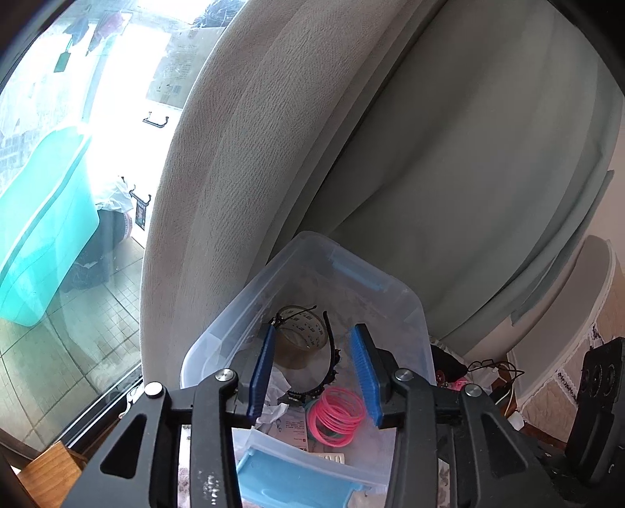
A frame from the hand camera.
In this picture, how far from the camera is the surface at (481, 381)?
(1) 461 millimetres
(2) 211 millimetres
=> 1
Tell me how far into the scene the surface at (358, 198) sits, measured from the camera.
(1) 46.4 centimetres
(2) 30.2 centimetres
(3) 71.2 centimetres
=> 1
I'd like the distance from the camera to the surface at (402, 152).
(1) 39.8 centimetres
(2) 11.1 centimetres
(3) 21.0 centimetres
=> 1
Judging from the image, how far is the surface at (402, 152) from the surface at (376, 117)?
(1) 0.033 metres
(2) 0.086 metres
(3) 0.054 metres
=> 2
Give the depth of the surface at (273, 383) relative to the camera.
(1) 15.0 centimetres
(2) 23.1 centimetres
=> 2
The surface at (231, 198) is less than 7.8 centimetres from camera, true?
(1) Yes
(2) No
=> 2
